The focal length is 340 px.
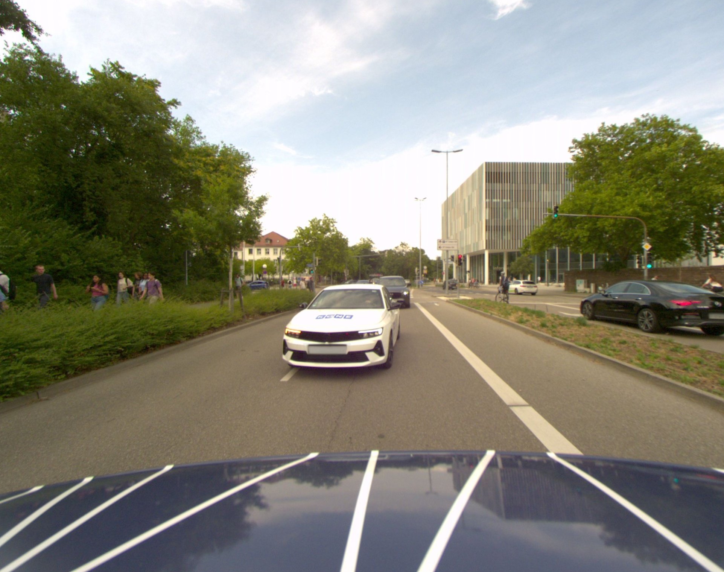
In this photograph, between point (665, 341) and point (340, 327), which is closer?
point (340, 327)

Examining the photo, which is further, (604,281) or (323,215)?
(323,215)

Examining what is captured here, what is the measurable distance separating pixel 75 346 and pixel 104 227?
15.1 metres

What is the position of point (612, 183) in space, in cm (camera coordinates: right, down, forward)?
(2307, -940, 3029)

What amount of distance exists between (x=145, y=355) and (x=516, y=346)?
26.6ft

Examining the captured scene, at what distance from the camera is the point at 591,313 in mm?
11319

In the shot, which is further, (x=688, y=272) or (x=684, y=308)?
(x=688, y=272)

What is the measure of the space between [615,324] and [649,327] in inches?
62.1

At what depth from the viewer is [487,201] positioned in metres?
76.5

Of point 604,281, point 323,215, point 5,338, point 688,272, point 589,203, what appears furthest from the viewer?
point 323,215

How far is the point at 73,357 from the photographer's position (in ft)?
17.6

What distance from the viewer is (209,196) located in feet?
37.3

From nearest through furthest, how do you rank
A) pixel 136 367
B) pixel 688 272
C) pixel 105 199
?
pixel 136 367 → pixel 105 199 → pixel 688 272

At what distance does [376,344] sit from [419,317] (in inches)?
341

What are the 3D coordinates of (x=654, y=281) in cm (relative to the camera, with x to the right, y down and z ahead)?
(2251, -35, 2526)

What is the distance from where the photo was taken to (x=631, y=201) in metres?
24.3

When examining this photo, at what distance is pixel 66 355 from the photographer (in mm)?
5364

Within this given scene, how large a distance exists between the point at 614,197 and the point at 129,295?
1233 inches

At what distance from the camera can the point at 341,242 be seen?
56594 millimetres

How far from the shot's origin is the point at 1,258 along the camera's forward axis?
10.8m

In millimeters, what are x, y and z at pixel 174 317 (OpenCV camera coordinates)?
(-4265, 709, 8047)

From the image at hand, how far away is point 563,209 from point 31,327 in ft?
108

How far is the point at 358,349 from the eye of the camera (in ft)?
17.6
